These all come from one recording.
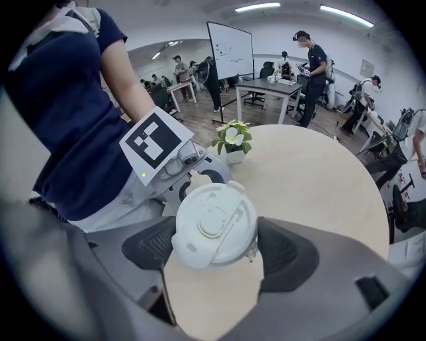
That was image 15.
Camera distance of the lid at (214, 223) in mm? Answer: 83
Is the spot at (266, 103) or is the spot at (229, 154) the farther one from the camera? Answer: spot at (266, 103)
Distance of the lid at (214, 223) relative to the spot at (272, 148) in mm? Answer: 399
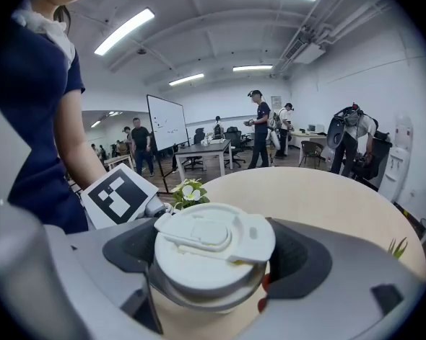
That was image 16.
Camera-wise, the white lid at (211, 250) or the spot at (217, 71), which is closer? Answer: white lid at (211, 250)
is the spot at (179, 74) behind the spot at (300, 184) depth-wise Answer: Yes
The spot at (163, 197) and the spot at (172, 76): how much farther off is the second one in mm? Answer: 1225
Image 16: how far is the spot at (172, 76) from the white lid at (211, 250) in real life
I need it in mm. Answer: 4702
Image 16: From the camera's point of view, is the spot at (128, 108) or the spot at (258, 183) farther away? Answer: spot at (128, 108)
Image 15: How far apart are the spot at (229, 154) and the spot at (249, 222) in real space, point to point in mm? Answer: 240
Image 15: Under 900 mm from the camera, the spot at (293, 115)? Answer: No
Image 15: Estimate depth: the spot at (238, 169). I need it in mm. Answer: 343
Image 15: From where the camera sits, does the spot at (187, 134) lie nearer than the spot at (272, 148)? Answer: Yes
